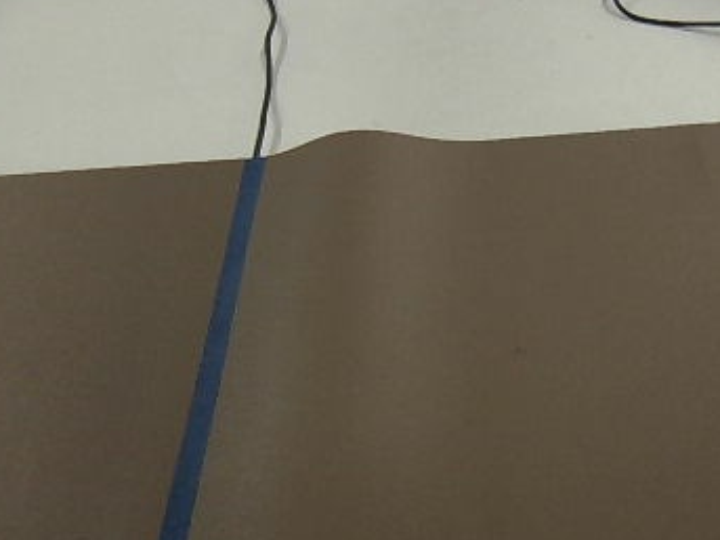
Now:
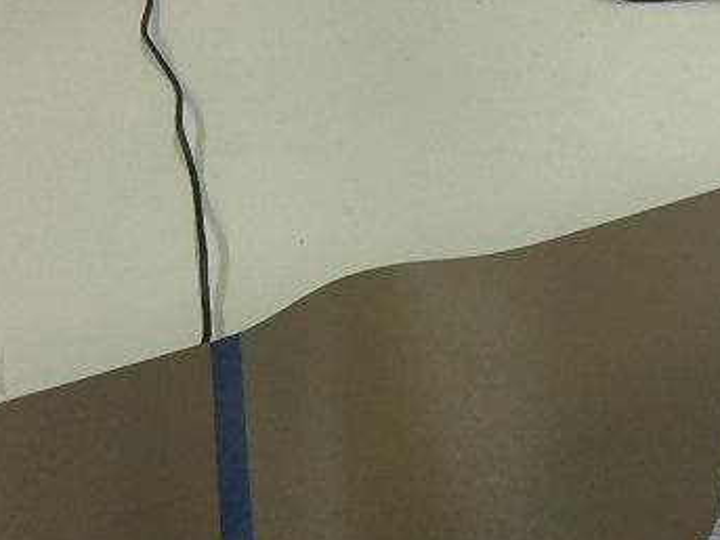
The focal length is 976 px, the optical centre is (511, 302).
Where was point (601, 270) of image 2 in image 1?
[518, 161]
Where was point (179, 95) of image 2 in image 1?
[274, 19]
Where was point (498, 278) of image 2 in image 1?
[448, 153]
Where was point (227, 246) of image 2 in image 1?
[280, 133]
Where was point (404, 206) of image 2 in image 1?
[418, 131]
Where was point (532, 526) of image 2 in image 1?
[420, 297]
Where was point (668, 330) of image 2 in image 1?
[549, 205]
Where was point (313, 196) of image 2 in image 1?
[353, 111]
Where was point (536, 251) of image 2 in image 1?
[479, 141]
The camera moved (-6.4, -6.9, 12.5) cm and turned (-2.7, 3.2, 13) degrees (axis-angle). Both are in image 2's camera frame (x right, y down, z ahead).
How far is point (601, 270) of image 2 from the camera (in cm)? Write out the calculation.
Match in image 1: (518, 161)
Lens distortion: small
Corrected for the turn = (518, 161) rotated by (2.7, -3.2, -13) degrees = (426, 122)
Parallax in x = 426 - 601 = -175 px
Pixels from centre = 426 - 511 = -85 px
Depth = (focal length · move right - pixels from centre · move ahead) / parallax = (976 · (-6.4) - (-85) · 12.5) / (-175) = (-6246.4 - (-1062.5)) / (-175) = -5183.9 / (-175) = 29.6 cm
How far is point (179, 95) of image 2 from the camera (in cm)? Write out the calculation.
Match in image 1: (274, 19)
Lens distortion: small
Corrected for the turn = (274, 19) rotated by (2.7, -3.2, -13) degrees = (147, 33)
Parallax in y = 33 - 95 = -62 px
Pixels from centre = 33 - 302 = -269 px
Depth = (focal length · move down - pixels from centre · move ahead) / parallax = (976 · (-6.9) - (-269) · 12.5) / (-62) = (-6734.4 - (-3362.5)) / (-62) = -3371.9 / (-62) = 54.4 cm
